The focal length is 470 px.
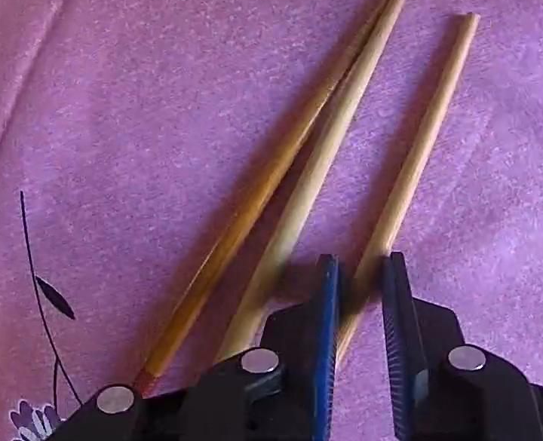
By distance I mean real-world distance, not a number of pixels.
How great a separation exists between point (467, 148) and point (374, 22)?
0.046m

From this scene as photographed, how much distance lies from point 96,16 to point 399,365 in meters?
0.144

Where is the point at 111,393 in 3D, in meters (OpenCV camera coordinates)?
(-0.030, 0.032, 0.079)

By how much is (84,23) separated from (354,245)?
0.390 feet

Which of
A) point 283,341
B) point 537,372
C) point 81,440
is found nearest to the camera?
point 81,440

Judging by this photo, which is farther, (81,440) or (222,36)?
(222,36)

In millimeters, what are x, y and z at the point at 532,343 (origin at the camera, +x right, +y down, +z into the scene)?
(76, 39, 120)

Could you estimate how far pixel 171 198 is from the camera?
5.54 inches

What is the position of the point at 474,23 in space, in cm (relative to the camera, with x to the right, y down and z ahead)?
(5.8, -5.7, 11.7)

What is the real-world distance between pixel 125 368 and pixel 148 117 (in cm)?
8.3

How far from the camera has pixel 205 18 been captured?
0.446ft

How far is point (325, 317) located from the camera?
98mm

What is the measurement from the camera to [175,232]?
0.463ft

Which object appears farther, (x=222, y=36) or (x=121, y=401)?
(x=222, y=36)

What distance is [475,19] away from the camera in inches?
4.60

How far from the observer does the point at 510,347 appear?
122 millimetres

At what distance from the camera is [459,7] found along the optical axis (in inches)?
4.68

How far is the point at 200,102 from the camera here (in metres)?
0.137

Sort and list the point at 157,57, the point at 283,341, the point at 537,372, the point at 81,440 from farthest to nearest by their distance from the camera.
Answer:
the point at 157,57
the point at 537,372
the point at 283,341
the point at 81,440

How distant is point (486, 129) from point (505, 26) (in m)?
0.033

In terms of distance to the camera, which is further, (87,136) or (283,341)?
(87,136)

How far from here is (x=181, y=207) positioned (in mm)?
140
